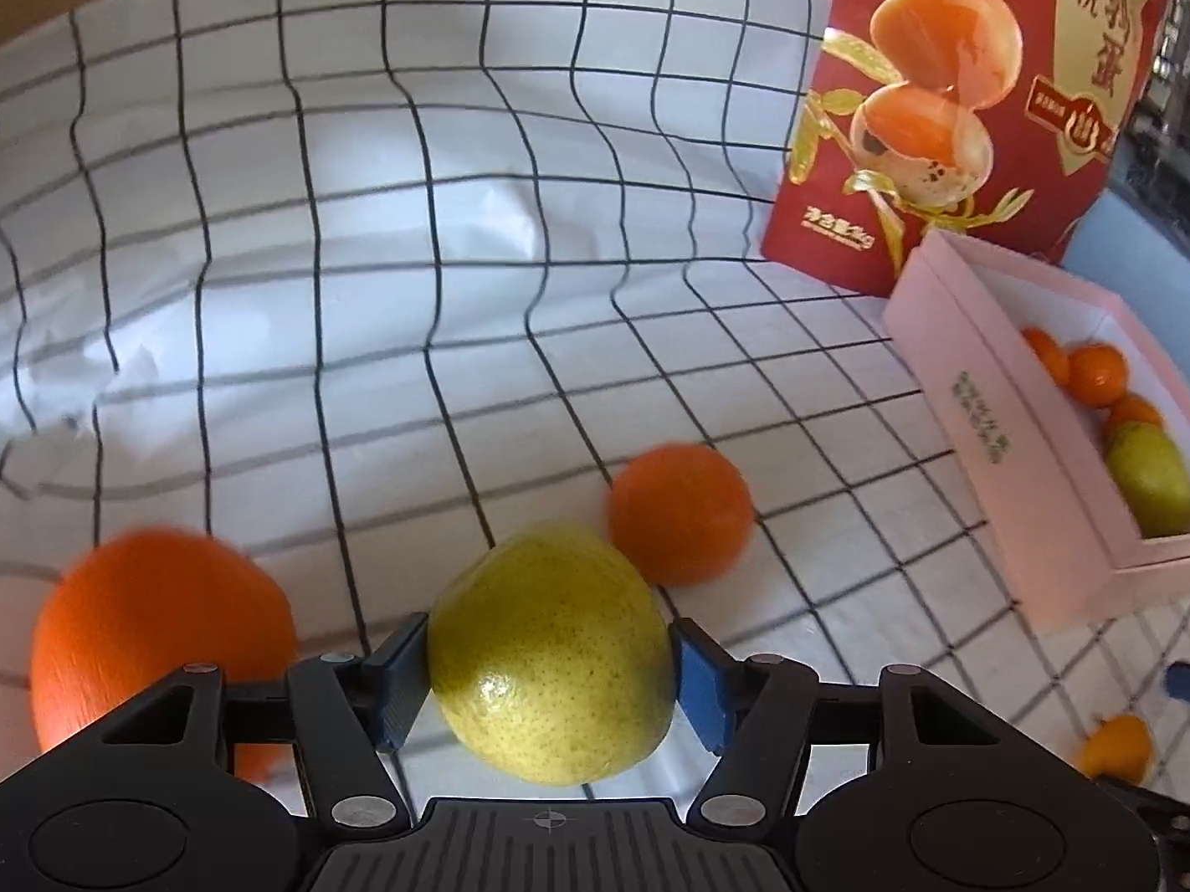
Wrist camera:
open gripper how much for the pear seen at x=551, y=655 (cm)? Round it. Answer in JSON.
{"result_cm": 5}
